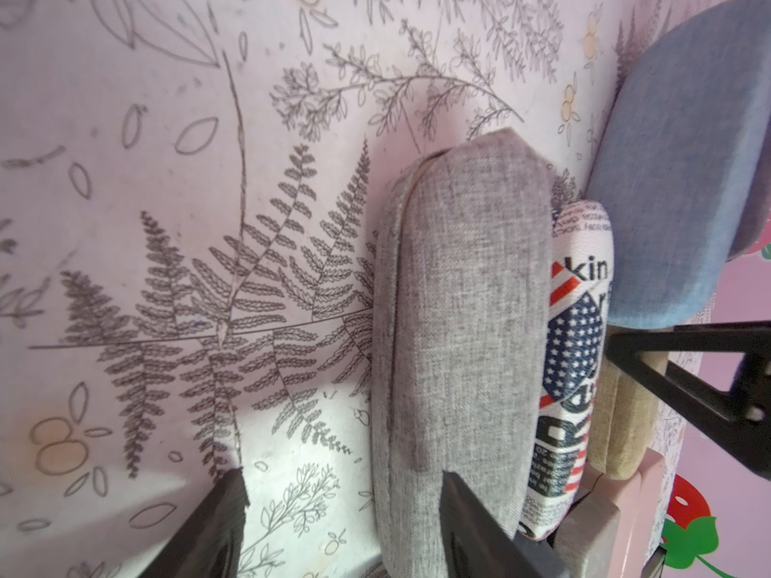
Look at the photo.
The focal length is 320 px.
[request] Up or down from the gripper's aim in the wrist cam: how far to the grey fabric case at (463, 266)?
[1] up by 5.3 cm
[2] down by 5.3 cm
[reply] 1
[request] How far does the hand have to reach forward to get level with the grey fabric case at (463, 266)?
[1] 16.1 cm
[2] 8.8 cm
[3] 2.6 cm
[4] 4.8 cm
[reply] 3
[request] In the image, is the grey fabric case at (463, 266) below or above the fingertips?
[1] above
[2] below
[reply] 1
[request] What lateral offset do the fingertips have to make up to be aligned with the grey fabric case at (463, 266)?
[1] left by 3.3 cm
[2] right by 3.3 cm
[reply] 2
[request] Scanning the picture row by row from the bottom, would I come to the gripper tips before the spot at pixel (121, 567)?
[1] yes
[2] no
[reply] 2
